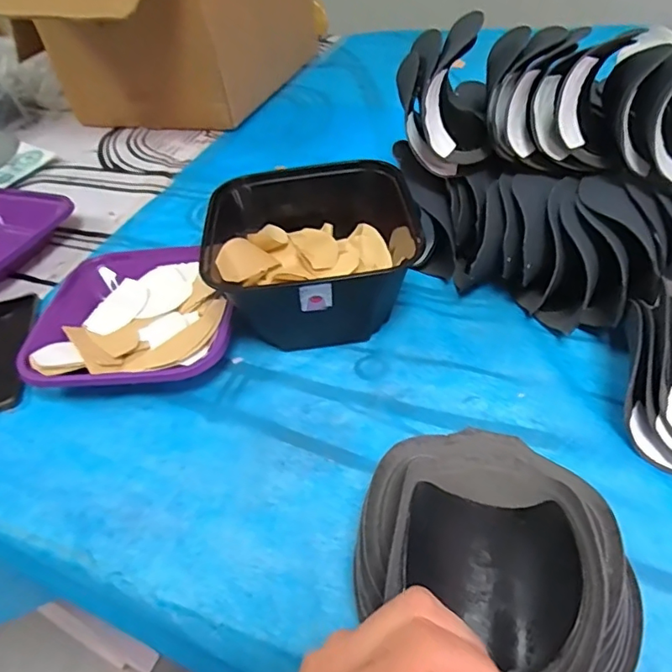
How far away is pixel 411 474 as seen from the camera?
0.331 meters

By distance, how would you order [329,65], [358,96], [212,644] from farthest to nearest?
[329,65] → [358,96] → [212,644]

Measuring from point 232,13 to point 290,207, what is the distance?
430mm

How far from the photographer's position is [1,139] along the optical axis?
915 mm

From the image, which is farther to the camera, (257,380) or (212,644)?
(257,380)

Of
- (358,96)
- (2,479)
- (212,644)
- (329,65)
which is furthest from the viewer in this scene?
(329,65)

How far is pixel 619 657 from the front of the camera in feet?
0.857

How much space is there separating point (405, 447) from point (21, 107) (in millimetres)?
1062

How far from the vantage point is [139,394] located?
461 mm

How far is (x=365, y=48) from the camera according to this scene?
120.6 cm

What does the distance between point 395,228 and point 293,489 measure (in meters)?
0.274

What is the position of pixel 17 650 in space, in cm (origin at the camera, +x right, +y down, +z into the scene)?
(-64.9, 64.0, 107.2)

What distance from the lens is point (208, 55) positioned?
81.9 cm

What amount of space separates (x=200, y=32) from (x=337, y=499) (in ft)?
2.438

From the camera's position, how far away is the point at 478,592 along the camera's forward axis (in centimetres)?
28.1

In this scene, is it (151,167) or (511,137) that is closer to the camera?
(511,137)

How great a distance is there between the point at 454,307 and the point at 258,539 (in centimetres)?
27.6

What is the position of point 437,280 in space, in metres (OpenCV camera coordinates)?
(0.104, -0.058, 0.542)

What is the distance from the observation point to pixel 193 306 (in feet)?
1.727

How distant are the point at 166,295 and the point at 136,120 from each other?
578mm

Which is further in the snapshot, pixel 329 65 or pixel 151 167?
pixel 329 65

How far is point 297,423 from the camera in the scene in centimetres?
43.1

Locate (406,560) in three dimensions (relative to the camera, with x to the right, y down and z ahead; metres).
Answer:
(0.036, 0.116, 0.272)
